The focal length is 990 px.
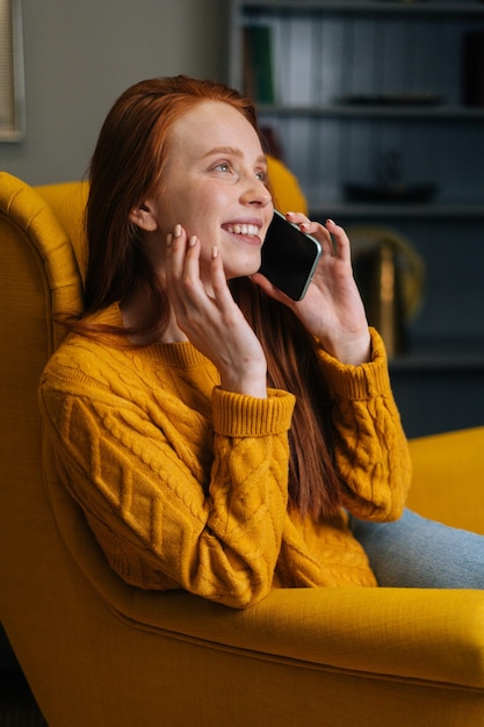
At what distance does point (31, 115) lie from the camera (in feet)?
10.6

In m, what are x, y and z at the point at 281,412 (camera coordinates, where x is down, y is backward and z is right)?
(0.06, -1.20, 0.05)

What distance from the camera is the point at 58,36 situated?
3.20 m

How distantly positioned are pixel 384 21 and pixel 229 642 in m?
2.72

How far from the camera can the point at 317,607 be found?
3.90ft

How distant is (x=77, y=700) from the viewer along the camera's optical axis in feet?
4.46

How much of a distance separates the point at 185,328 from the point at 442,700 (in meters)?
0.53

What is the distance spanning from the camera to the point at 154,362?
1.29 meters

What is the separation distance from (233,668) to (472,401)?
2.56m

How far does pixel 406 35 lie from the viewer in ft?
11.2

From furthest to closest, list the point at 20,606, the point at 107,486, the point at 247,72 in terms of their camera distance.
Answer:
the point at 247,72 → the point at 20,606 → the point at 107,486

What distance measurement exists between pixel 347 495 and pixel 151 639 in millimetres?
370

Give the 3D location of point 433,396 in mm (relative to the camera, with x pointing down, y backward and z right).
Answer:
(120, -3604, 695)

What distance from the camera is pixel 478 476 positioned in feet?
5.75

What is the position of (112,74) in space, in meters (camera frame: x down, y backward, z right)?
(-0.94, -3.25, -0.42)

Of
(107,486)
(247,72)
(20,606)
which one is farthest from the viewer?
(247,72)

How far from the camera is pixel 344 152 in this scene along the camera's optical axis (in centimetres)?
353

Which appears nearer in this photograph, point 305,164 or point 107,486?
point 107,486

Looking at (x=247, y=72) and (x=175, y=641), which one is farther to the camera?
(x=247, y=72)

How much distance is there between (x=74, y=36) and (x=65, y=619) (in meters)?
2.35

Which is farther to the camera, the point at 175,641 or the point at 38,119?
the point at 38,119

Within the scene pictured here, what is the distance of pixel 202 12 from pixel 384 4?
0.60m

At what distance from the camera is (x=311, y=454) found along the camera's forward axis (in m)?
1.42
